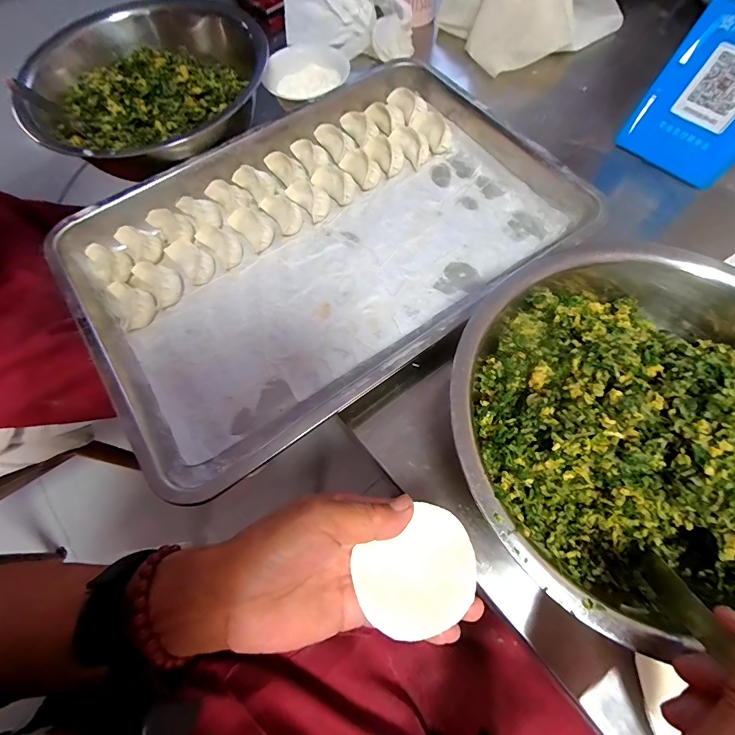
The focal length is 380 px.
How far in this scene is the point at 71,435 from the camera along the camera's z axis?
52.6 centimetres

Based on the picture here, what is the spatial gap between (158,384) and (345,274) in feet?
0.709

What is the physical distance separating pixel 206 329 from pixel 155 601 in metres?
0.251

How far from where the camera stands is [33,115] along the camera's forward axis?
41.5cm

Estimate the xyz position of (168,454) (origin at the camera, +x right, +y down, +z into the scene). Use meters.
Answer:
(-0.165, 0.072, 0.316)

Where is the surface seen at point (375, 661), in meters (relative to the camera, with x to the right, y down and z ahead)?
(0.007, 0.257, 0.332)

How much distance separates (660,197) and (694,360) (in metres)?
0.374

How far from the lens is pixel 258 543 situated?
0.204m

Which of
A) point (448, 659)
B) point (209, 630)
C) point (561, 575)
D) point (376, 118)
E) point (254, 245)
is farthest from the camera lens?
point (376, 118)

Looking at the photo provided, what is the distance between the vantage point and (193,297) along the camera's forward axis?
0.406 m

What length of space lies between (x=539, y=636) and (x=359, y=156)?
0.513 metres

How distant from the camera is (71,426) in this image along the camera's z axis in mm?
519

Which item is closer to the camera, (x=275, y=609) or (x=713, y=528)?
(x=275, y=609)

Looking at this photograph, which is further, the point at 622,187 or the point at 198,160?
the point at 622,187

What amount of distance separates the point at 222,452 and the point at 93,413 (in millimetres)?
284

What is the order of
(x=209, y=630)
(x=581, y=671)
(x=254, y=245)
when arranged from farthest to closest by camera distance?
(x=254, y=245), (x=581, y=671), (x=209, y=630)

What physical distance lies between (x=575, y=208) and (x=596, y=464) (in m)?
0.285

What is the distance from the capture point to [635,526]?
0.277 meters

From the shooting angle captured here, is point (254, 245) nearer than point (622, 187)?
Yes

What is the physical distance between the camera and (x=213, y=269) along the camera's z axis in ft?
1.350

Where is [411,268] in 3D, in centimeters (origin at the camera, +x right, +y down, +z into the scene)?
(4.7, -10.7, 41.1)

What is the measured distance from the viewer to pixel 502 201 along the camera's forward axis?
0.440 m

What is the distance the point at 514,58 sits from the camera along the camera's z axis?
0.516 metres
